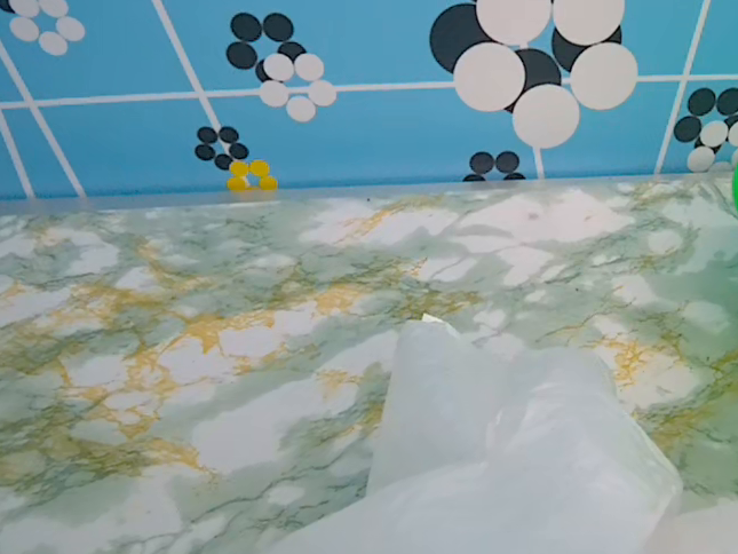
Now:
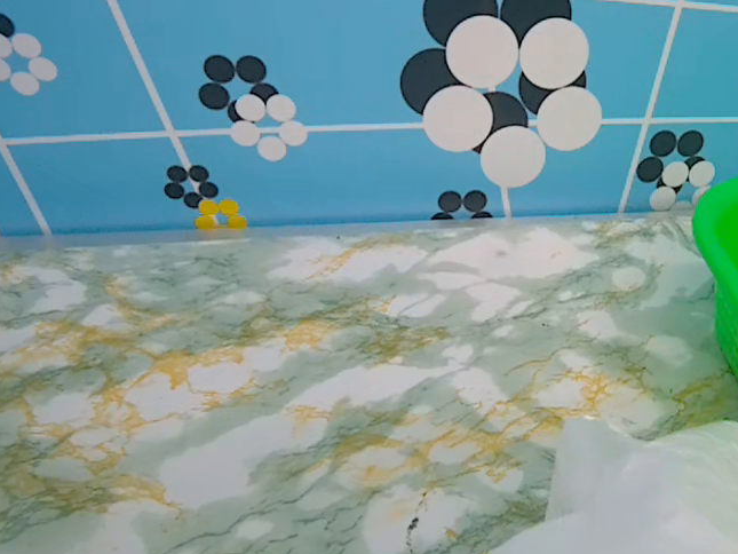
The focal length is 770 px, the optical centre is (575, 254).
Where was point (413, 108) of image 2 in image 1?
[443, 66]
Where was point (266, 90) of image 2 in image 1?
[293, 49]
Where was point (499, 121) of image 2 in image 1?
[531, 79]
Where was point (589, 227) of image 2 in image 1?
[624, 189]
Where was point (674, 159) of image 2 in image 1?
[713, 118]
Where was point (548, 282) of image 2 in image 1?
[582, 245]
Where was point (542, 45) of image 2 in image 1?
out of view
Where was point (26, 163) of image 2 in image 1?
[58, 124]
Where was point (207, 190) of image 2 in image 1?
[237, 152]
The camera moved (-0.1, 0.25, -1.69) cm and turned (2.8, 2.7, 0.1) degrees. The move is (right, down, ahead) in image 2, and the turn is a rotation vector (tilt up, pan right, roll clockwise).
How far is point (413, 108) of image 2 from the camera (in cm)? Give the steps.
Match in image 1: (443, 66)
Lens distortion: small, but non-square pixels can throw off triangulation
Estimated depth ≈ 60.3 cm
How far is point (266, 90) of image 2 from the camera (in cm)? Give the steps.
Match in image 1: (293, 49)
Lens distortion: small, but non-square pixels can throw off triangulation
Estimated depth ≈ 56.9 cm
